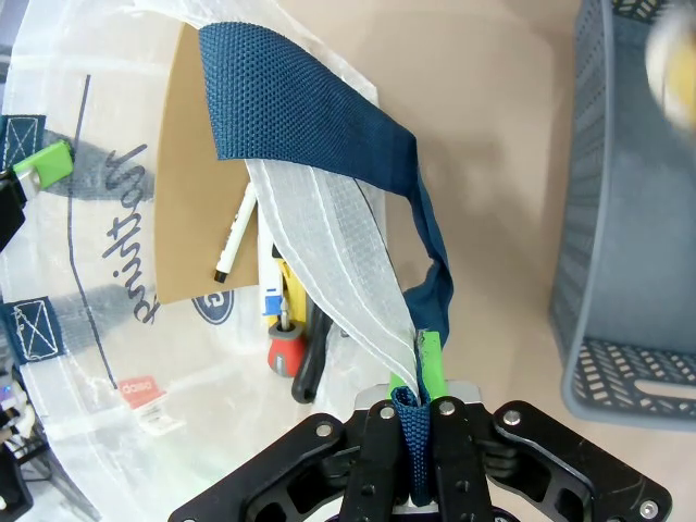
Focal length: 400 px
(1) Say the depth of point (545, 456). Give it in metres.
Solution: Roughly 0.080m.
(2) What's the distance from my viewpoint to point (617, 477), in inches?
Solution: That's 2.6in.
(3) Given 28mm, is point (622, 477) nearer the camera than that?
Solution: no
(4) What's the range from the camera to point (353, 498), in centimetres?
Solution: It's 7.4cm away.
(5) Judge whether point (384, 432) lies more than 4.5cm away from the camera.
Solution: yes
